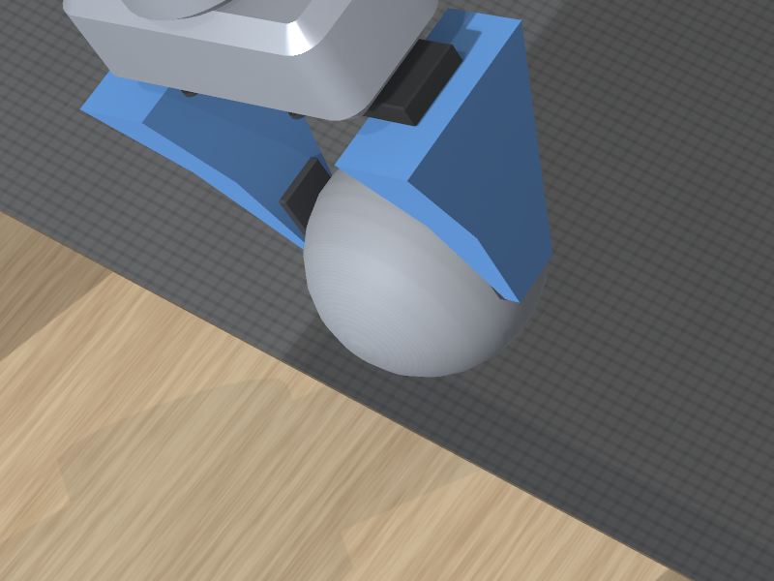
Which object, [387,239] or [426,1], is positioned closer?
[426,1]

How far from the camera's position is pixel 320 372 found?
80.49 inches

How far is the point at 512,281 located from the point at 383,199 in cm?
3.6

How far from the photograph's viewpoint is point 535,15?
7.343 feet

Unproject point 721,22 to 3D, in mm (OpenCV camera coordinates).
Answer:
(234, -187, 2244)

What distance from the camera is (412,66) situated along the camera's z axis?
0.671 meters

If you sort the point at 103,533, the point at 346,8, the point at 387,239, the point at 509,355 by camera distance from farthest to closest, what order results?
1. the point at 509,355
2. the point at 103,533
3. the point at 387,239
4. the point at 346,8

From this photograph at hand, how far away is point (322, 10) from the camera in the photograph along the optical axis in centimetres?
65.1

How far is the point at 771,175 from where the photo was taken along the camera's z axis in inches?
85.15

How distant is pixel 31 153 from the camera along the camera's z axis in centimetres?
213.9

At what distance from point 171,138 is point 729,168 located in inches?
57.90

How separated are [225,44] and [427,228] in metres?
0.076

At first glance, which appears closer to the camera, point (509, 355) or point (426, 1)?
point (426, 1)

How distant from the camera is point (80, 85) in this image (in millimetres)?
2177

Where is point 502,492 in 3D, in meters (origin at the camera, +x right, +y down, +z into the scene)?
(0.040, 0.070, 1.112)

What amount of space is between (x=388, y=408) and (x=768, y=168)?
0.330m

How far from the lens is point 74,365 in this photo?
1.134m

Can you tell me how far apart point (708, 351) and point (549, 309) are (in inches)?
4.21

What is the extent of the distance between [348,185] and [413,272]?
2.7 cm

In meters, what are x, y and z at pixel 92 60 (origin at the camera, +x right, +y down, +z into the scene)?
(-0.201, -0.157, 2.191)

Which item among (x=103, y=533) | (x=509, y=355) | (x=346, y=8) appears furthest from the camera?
(x=509, y=355)

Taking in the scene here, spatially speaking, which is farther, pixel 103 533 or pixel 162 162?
pixel 162 162

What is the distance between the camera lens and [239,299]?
2.076 m
